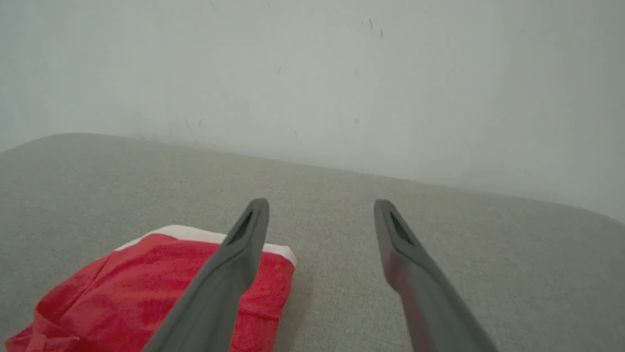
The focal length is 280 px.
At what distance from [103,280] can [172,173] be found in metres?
0.231

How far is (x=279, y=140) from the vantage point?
1.970 feet

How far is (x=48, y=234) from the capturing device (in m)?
0.293

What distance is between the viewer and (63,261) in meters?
0.265

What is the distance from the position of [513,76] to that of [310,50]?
1.052ft

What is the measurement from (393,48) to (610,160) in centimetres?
40.1

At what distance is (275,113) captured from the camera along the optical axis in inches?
22.23

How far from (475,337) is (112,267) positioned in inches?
9.28

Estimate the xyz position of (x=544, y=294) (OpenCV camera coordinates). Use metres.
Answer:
(0.212, 0.109, 0.242)

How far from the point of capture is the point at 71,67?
0.673m

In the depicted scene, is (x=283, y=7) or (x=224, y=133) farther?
(x=224, y=133)

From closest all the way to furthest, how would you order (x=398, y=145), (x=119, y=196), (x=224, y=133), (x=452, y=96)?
1. (x=119, y=196)
2. (x=452, y=96)
3. (x=398, y=145)
4. (x=224, y=133)

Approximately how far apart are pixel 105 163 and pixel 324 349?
42.3cm

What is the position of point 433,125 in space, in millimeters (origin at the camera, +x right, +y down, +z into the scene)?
(212, -89, 480)

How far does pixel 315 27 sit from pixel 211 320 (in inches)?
18.62

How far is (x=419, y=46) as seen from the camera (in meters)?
0.418

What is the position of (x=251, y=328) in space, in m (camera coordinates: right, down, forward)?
(-0.040, 0.100, 0.185)

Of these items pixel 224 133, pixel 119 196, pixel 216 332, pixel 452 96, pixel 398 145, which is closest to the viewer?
pixel 216 332

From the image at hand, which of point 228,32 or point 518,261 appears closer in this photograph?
point 518,261

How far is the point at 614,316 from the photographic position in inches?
8.91

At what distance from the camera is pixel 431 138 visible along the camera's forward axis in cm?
49.5

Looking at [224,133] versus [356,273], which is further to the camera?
[224,133]

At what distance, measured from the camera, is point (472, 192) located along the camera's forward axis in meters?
0.385
